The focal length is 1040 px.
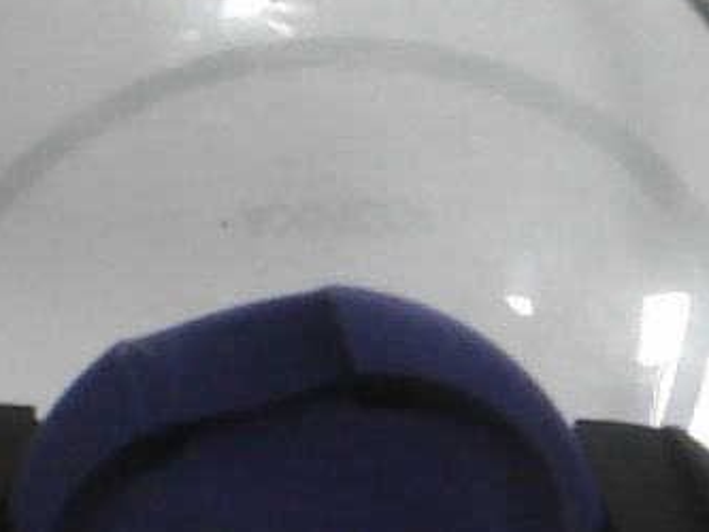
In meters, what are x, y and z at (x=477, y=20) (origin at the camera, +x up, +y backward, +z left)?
(0.044, -0.187, -0.022)

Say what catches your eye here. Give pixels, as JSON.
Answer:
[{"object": "silver-rimmed glass", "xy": [260, 98]}]

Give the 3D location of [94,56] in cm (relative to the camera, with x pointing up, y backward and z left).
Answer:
(3.8, -18.7, 4.7)

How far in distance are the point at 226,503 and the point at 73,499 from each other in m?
0.012

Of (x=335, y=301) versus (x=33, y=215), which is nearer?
(x=335, y=301)

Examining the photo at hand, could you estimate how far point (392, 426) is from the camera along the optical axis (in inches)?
3.39

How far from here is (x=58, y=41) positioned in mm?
187

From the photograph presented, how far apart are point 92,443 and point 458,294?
0.118m

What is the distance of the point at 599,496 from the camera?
9.8cm

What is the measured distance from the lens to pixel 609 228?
19.3cm

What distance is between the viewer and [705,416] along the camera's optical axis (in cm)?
19.8

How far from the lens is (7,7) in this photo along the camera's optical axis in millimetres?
186

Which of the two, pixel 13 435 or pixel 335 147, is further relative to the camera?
pixel 335 147

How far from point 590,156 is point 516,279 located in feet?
0.085

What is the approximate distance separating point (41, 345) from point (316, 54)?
75mm

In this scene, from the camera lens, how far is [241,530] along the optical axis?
0.281 feet

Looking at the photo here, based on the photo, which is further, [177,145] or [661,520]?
[177,145]

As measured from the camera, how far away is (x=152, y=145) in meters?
0.190
